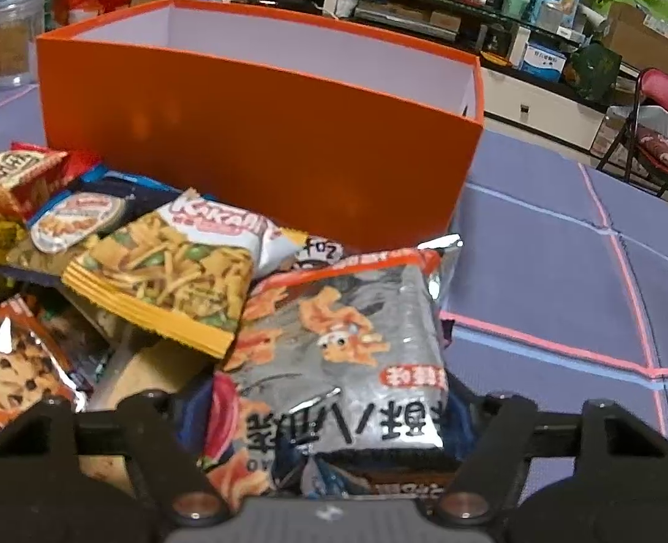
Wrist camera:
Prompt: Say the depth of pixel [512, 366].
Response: 22.7 centimeters

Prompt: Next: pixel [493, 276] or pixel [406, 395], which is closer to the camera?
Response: pixel [406, 395]

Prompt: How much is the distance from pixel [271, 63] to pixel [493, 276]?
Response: 25.8 centimeters

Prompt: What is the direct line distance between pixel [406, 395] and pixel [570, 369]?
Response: 17.5 centimeters

